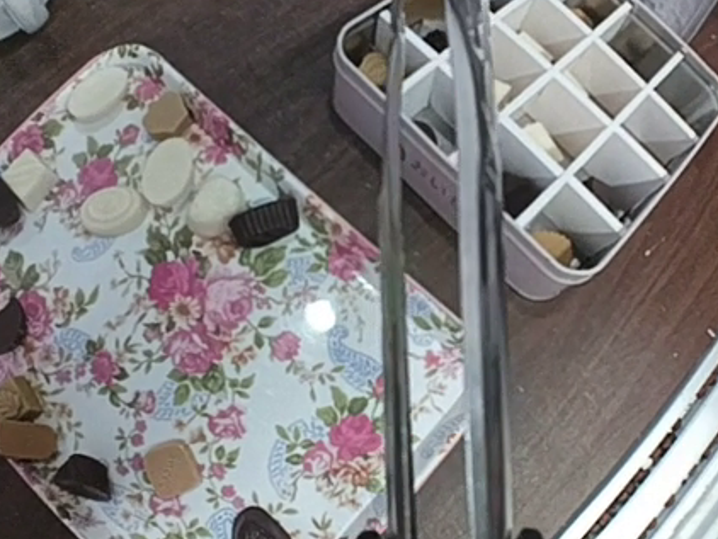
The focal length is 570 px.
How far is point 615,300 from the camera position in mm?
315

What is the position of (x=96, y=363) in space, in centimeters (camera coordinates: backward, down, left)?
(-28.2, 4.9, 14.1)

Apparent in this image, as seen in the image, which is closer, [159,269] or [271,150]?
[159,269]

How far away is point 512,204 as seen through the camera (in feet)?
0.96

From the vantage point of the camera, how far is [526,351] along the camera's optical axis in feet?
1.00

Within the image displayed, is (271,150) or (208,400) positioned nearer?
(208,400)

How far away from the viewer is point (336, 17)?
0.35 m

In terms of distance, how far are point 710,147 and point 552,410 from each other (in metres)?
0.23

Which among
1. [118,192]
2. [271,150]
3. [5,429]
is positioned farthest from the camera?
[271,150]

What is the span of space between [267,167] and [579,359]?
8.00 inches

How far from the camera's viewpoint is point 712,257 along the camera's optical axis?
32.7 centimetres

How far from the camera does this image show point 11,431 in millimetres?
248

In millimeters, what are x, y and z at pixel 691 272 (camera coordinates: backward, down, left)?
(-323, 3, -212)

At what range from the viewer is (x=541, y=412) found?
29.7cm

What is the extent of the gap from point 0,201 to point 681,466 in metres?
0.43

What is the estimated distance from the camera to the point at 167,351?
0.938 ft

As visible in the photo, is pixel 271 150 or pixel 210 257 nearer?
pixel 210 257

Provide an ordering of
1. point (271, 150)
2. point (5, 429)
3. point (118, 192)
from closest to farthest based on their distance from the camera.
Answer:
1. point (5, 429)
2. point (118, 192)
3. point (271, 150)

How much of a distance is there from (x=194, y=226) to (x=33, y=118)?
128mm

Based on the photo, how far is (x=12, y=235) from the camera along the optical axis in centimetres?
29.6

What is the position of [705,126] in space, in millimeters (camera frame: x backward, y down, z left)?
(-295, -88, -208)

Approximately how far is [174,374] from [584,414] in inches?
8.79

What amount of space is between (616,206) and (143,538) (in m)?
0.33
